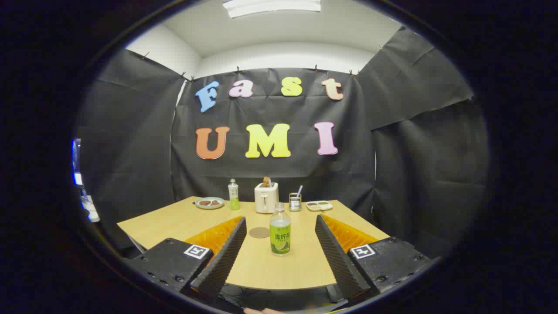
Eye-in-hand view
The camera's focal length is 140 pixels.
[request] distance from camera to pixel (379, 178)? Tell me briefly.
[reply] Roughly 92.7cm.
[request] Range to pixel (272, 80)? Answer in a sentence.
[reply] It's about 110.0cm away.
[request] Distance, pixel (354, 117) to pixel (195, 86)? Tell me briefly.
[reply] Close to 164.7cm.
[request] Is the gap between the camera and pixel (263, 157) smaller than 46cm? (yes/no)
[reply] no
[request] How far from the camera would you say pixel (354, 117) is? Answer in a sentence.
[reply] Its depth is about 105.1cm.
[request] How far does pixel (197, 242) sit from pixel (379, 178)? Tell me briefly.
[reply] About 120.0cm.
